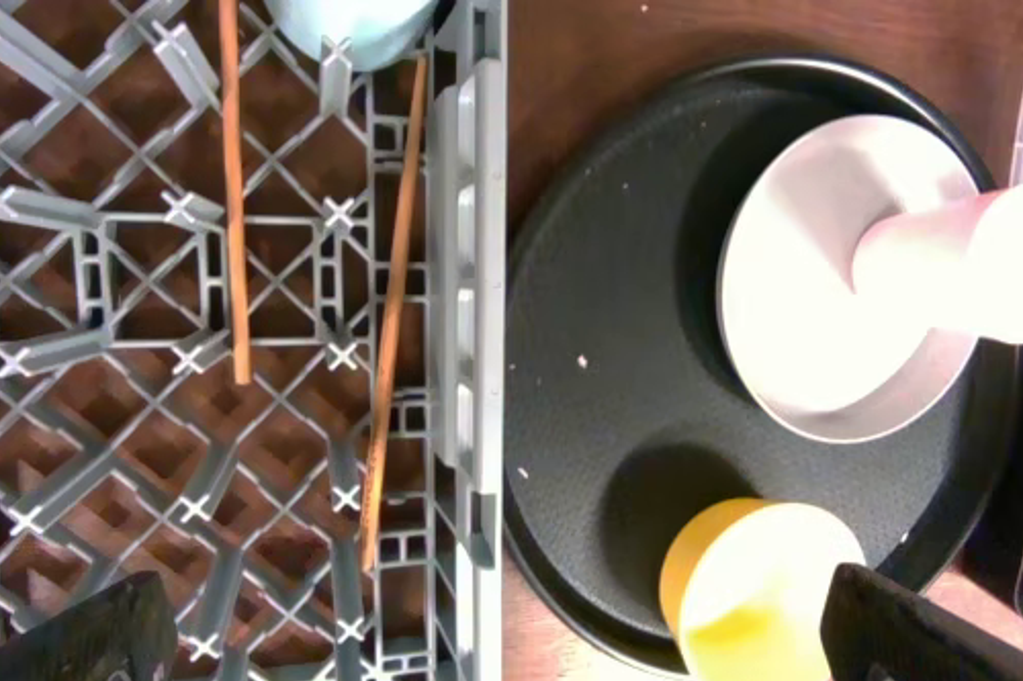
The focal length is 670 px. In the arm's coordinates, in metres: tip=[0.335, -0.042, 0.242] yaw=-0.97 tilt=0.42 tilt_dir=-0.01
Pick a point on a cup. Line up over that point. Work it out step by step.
Cup: at (976, 264)
Going straight down, the gripper lands at: (380, 388)
Error right in the picture ~ 0.275 m
Error up in the picture ~ 0.059 m
Picture right, in the arm's axes = (cos(yaw), sin(yaw)) = (cos(-0.97), sin(-0.97)) = (0.565, -0.825)
Picture up, in the arm's axes = (-sin(yaw), cos(yaw)) = (0.825, 0.565)
Move = error right * picture right + error up * picture up = 0.275 * (0.565, -0.825) + 0.059 * (0.825, 0.565) = (0.204, -0.194) m
Goal = tip + move = (0.335, -0.042) + (0.204, -0.194) = (0.539, -0.236) m
Distance to move = sqrt(0.204**2 + (-0.194)**2) = 0.282 m
Lined up already (within 0.02 m)? 0.282 >= 0.02, so no
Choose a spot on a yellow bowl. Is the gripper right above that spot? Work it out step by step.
Yellow bowl: at (753, 555)
Going straight down, the gripper lands at: (380, 388)
Error right in the picture ~ 0.216 m
Error up in the picture ~ -0.108 m
Picture right, in the arm's axes = (cos(yaw), sin(yaw)) = (cos(-0.97), sin(-0.97)) = (0.565, -0.825)
Picture up, in the arm's axes = (-sin(yaw), cos(yaw)) = (0.825, 0.565)
Move = error right * picture right + error up * picture up = 0.216 * (0.565, -0.825) + (-0.108) * (0.825, 0.565) = (0.033, -0.239) m
Goal = tip + move = (0.335, -0.042) + (0.033, -0.239) = (0.368, -0.281) m
Distance to move = sqrt(0.033**2 + (-0.239)**2) = 0.241 m
Lined up (within 0.02 m)? 0.241 >= 0.02, so no
